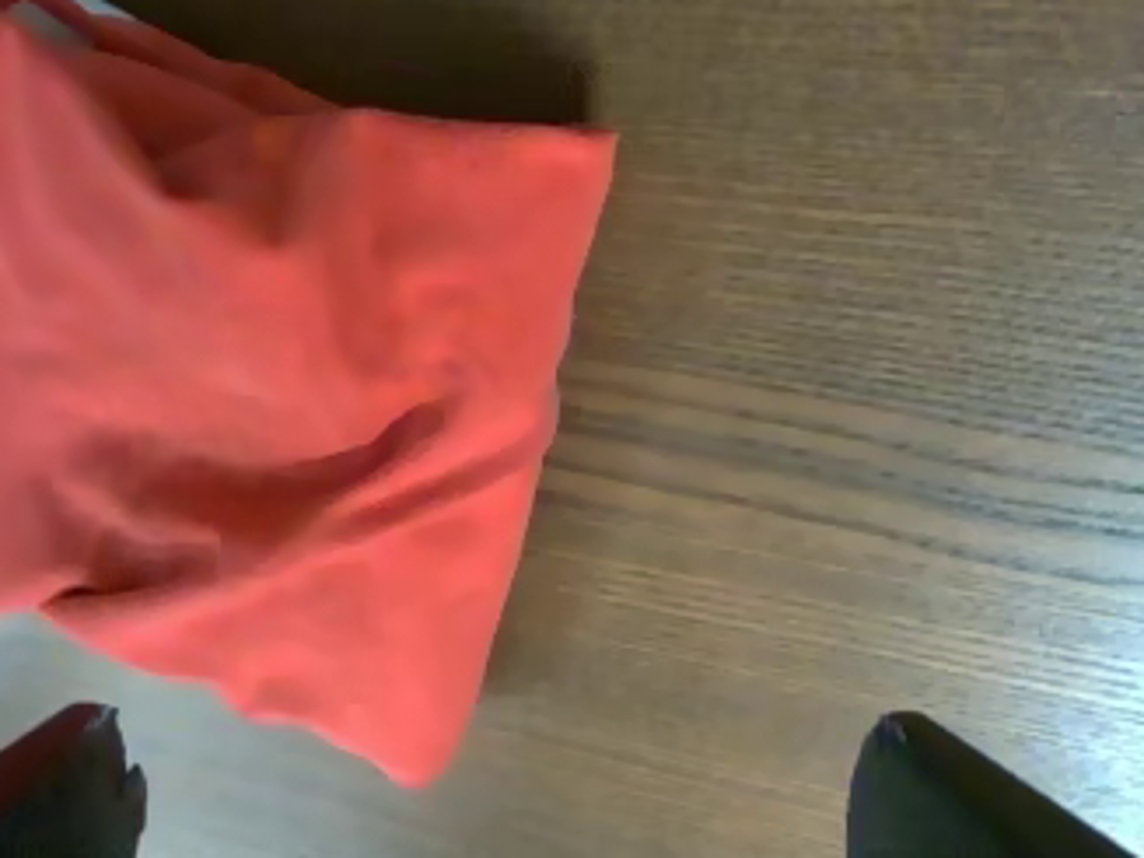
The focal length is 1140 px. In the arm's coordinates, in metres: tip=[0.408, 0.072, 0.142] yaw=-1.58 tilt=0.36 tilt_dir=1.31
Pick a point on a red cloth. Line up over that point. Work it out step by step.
Red cloth: at (124, 302)
Where the gripper would land: (748, 291)
Gap right in the picture: about -0.110 m
Gap up in the picture: about 0.001 m
Picture right, in the arm's axes = (cos(yaw), sin(yaw)) = (cos(-1.58), sin(-1.58)) = (-0.009, -1.000)
Picture up, in the arm's axes = (-sin(yaw), cos(yaw)) = (1.000, -0.009)
Move = gap right * picture right + gap up * picture up = -0.110 * (-0.009, -1.000) + 0.001 * (1.000, -0.009) = (0.002, 0.110) m
New position = tip + move = (0.408, 0.072) + (0.002, 0.110) = (0.410, 0.182) m
Length of the move = sqrt(0.002^2 + 0.110^2) = 0.110 m
Already lined up (within 0.02 m)? 0.110 >= 0.02, so no
